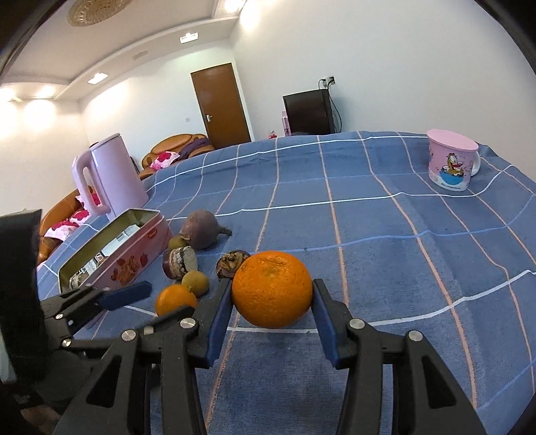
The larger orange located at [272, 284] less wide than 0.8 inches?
no
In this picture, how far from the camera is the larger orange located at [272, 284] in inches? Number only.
3.9
